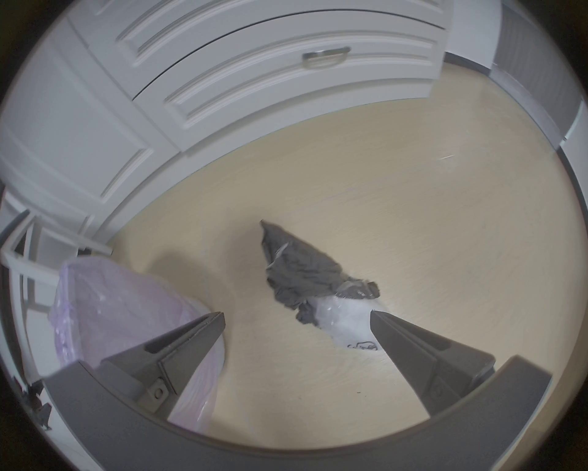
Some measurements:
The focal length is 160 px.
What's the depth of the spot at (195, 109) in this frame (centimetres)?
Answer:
25.0 centimetres
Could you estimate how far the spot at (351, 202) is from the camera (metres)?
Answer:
0.277 metres
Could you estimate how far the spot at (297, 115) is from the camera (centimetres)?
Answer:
35.6 centimetres
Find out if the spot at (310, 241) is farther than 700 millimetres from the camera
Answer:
nope
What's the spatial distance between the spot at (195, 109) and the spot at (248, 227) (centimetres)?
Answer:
28.9 centimetres
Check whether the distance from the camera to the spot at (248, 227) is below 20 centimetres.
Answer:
nope
